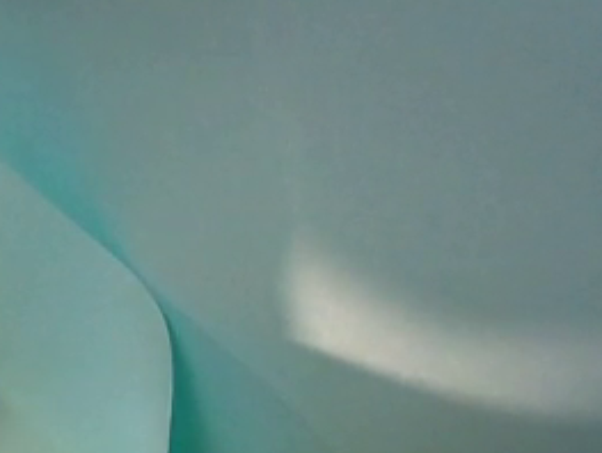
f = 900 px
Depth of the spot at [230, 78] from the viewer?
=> 9.0 cm
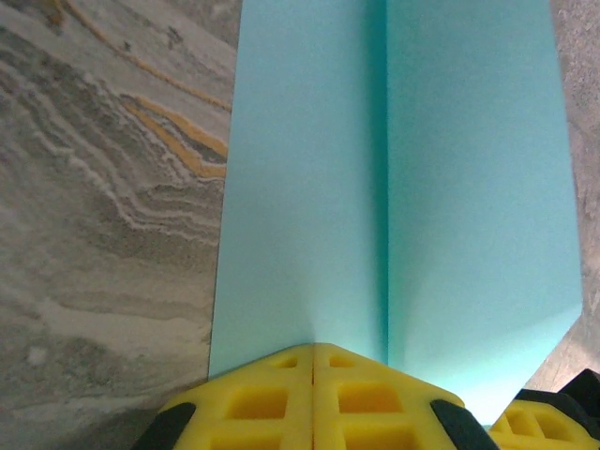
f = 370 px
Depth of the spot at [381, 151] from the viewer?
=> 8.7 cm
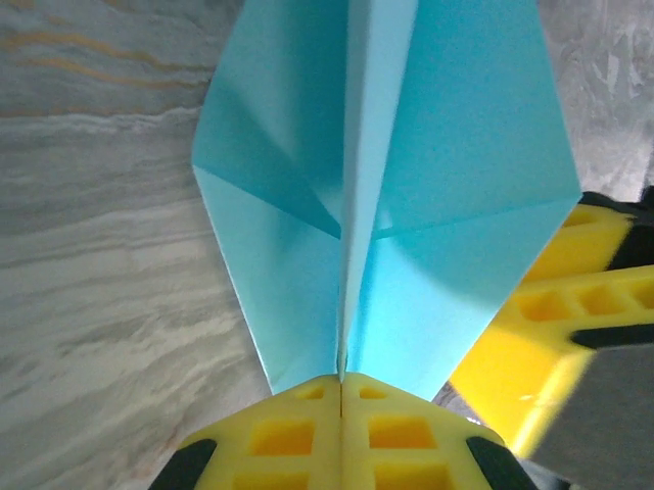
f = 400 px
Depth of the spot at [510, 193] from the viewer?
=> 7.5 cm
